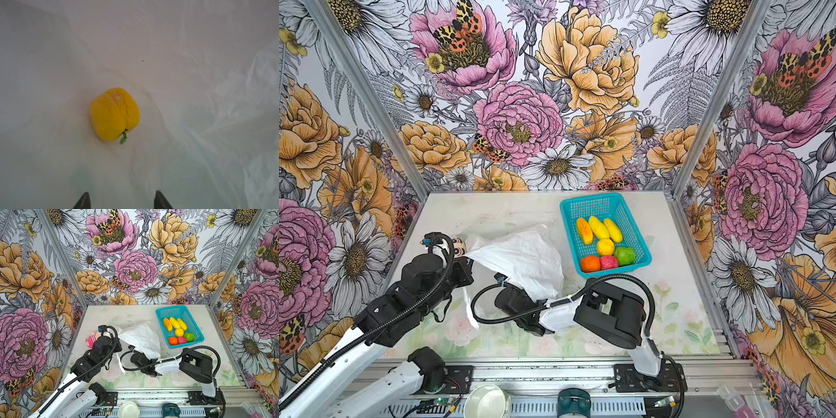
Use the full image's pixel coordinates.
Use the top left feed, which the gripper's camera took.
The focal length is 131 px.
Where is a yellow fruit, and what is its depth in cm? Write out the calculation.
Position in the image: (114, 115)
Opposite edges: (93, 127), (134, 100)
Size in the image = sqrt((134 - 93)^2 + (127 - 100)^2) = 49 px
True size ≈ 6.4 cm
Distance from the camera = focal length * true size / size in the image = 131 * 6.4 / 49 = 17.1 cm
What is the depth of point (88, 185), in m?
0.149
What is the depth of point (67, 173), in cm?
14.4
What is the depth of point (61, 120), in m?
0.170
